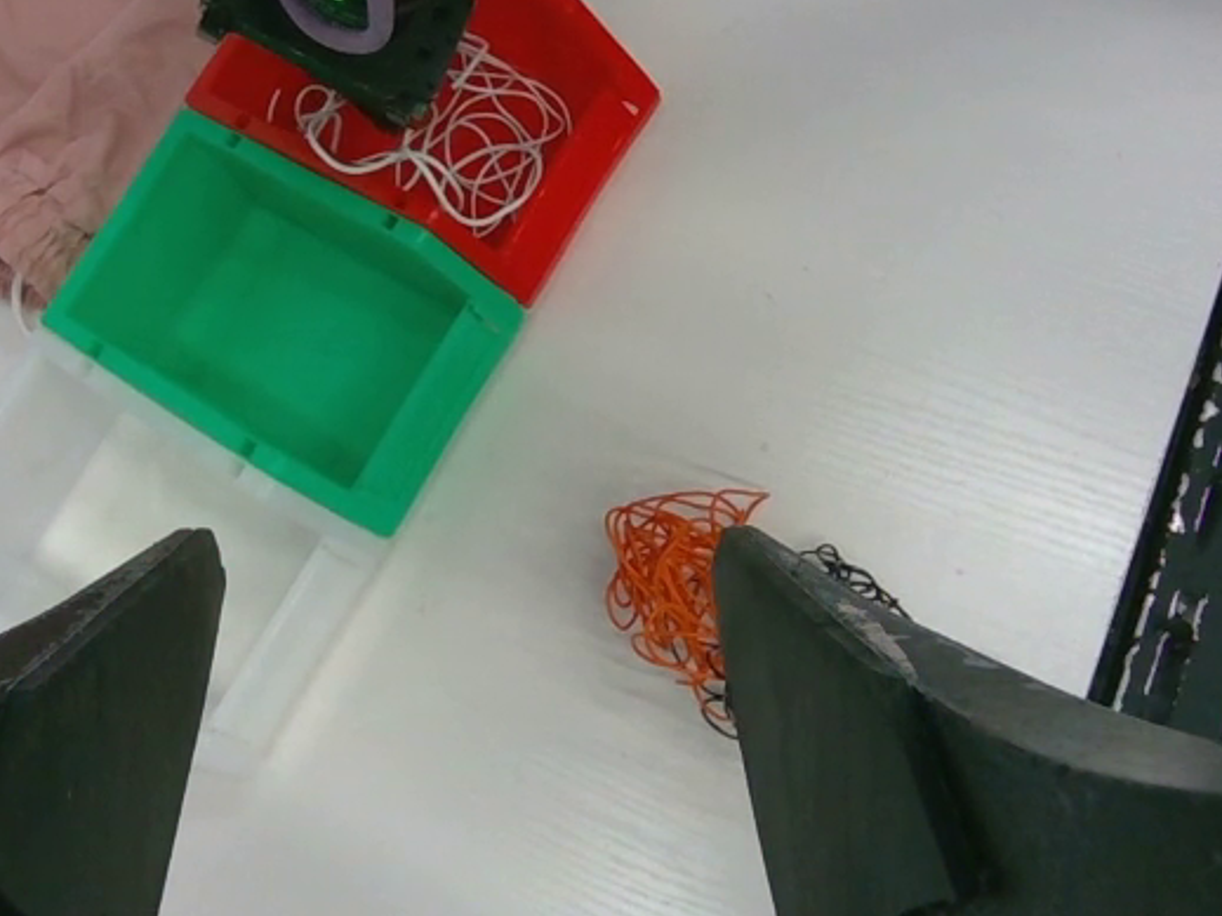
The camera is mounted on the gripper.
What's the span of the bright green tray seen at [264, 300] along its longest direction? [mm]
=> 184 mm
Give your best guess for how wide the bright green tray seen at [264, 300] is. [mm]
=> 119 mm
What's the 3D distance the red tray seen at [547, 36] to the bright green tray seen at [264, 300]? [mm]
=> 191 mm
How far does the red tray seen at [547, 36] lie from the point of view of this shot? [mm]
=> 470 mm
